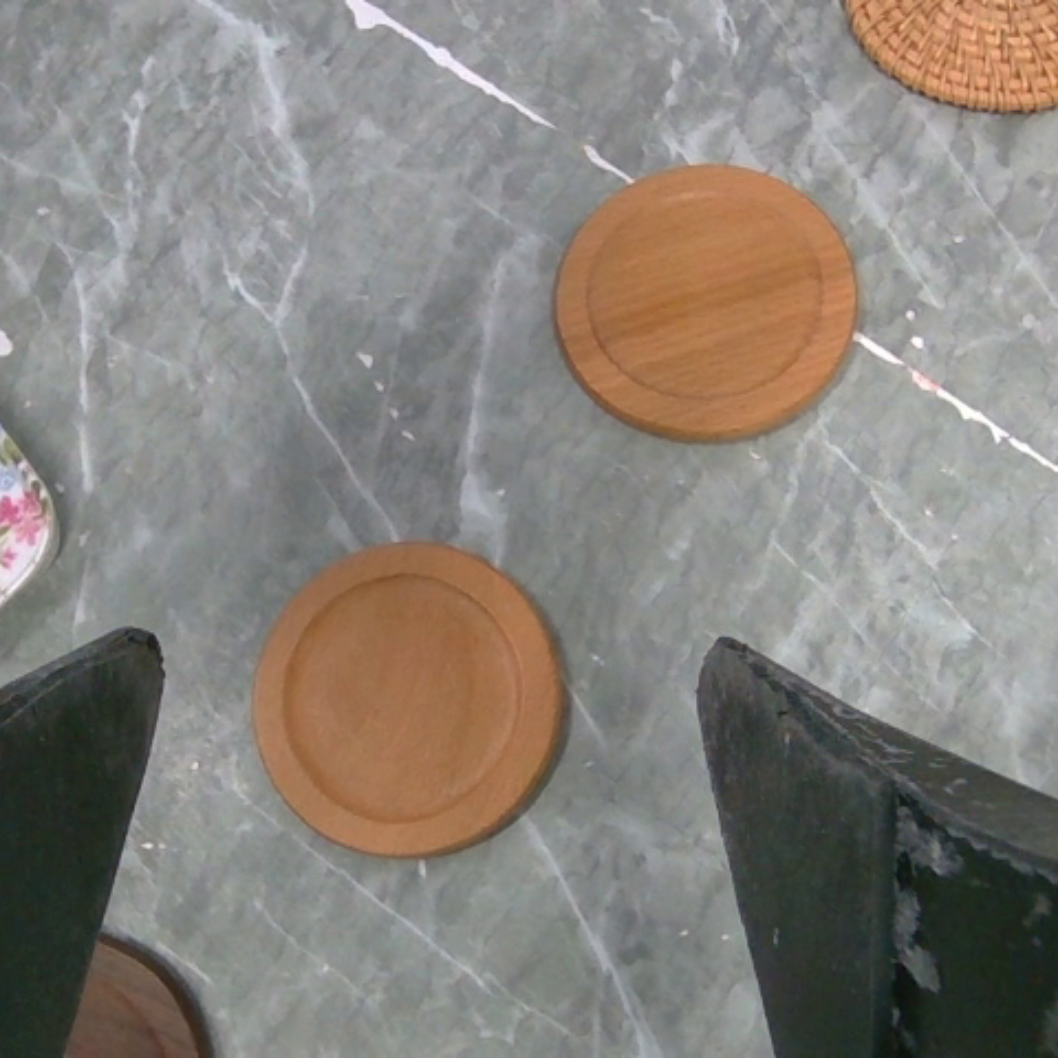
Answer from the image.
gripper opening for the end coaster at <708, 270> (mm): 88
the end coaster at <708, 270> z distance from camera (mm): 290
